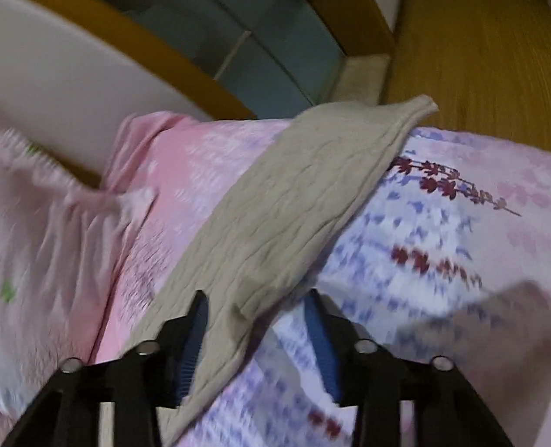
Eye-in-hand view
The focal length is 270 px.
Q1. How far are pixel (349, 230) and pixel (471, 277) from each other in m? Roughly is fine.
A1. 0.07 m.

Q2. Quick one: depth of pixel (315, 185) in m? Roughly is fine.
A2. 0.15 m.

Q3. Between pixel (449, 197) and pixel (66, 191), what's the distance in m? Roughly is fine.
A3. 0.33 m.

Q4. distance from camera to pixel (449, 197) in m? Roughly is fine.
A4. 0.11 m.

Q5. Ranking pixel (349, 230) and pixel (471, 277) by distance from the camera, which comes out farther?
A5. Pixel (349, 230).

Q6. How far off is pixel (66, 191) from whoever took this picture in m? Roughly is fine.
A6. 0.23 m.

